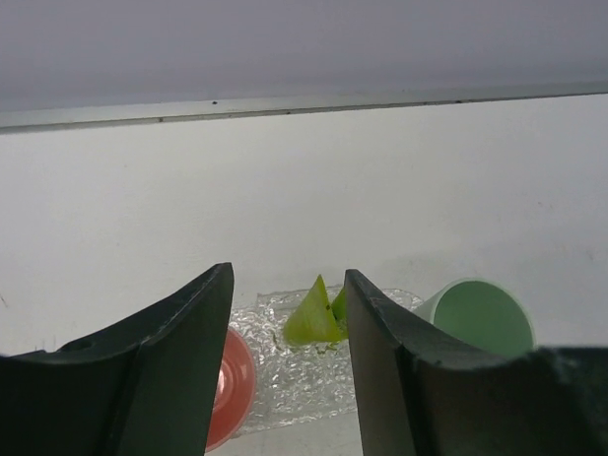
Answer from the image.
Query: Estimate how far from the lens the spot at x=538, y=297 is.
Result: 465 mm.
Query: camera to the spot at x=223, y=109 distance pls
Result: 507 mm.
Query: Give me the range from the camera to the spot at x=209, y=331.
Result: 114 mm.
